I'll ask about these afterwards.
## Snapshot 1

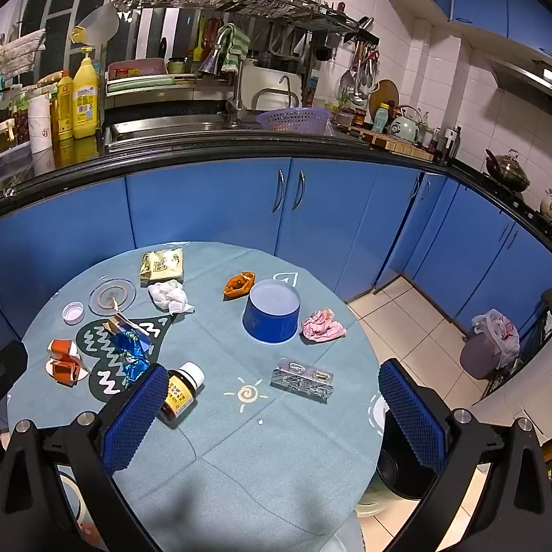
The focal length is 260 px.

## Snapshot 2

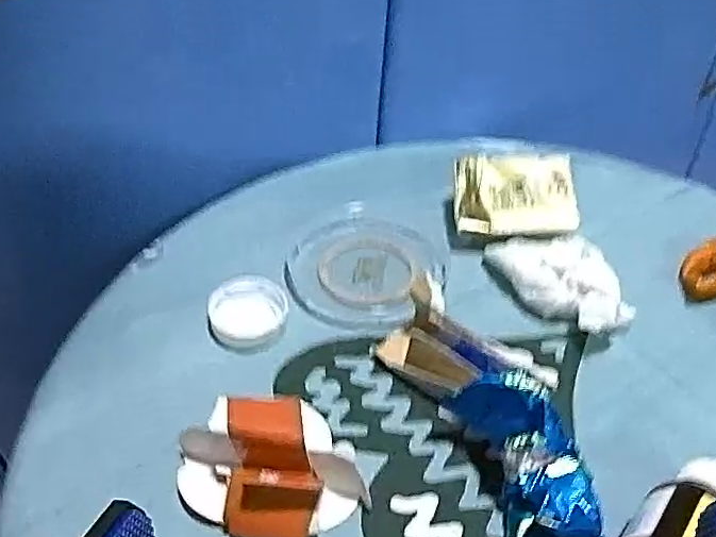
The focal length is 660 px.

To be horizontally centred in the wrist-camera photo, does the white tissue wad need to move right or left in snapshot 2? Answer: left
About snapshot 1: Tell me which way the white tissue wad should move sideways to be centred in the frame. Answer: right
